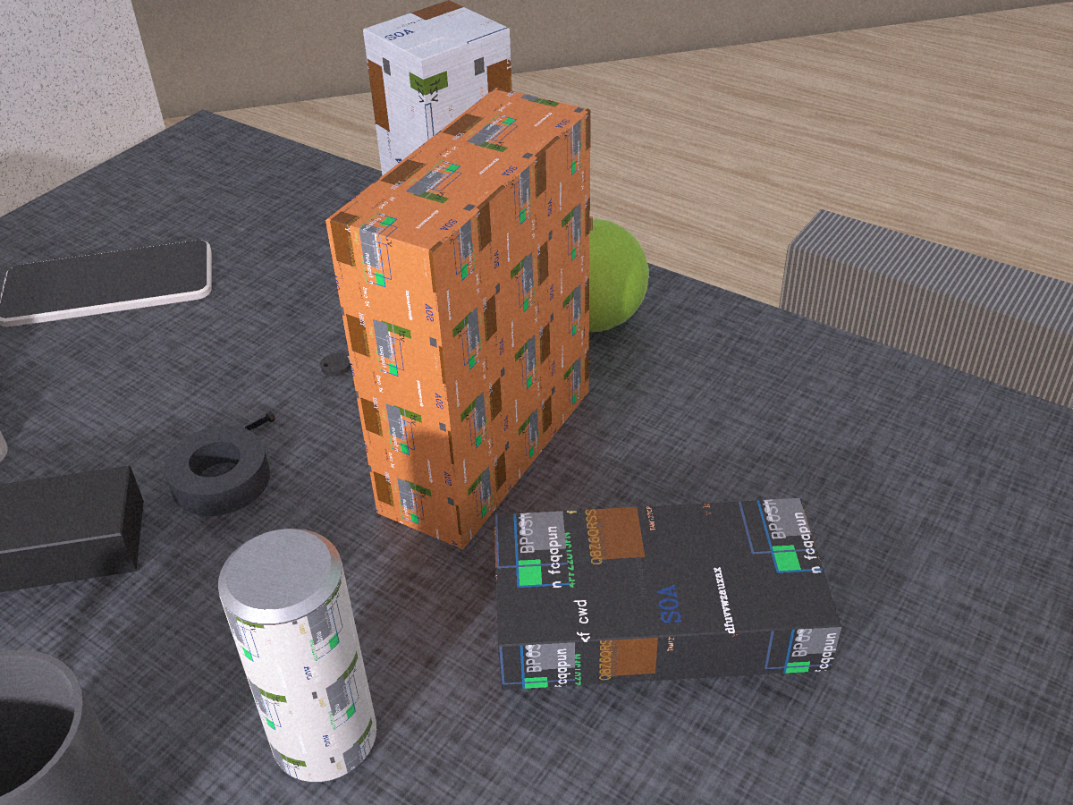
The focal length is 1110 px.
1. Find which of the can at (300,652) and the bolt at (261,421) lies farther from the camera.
bolt
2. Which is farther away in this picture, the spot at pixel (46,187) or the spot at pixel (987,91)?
spot at pixel (987,91)
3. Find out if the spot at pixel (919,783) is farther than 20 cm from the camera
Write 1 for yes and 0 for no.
1
